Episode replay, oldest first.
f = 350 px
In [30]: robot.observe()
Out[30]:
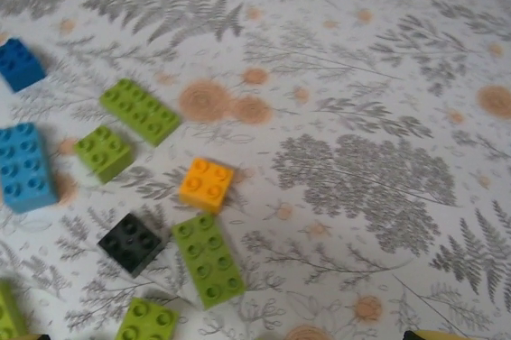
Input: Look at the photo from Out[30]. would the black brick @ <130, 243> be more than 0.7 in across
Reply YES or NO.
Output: YES
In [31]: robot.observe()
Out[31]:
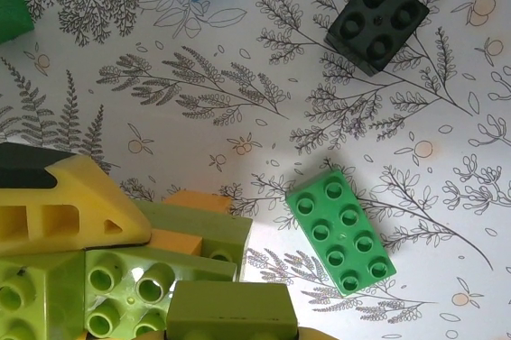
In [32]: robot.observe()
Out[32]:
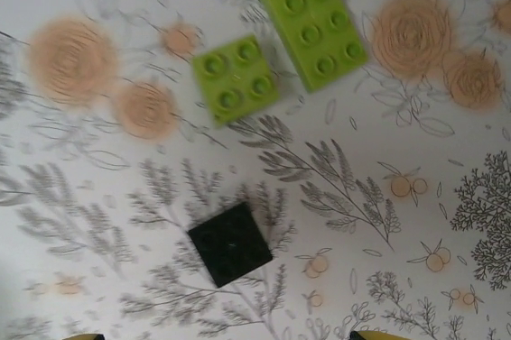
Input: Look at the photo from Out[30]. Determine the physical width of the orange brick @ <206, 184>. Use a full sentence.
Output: The physical width of the orange brick @ <206, 184> comes out to 1.3 in.
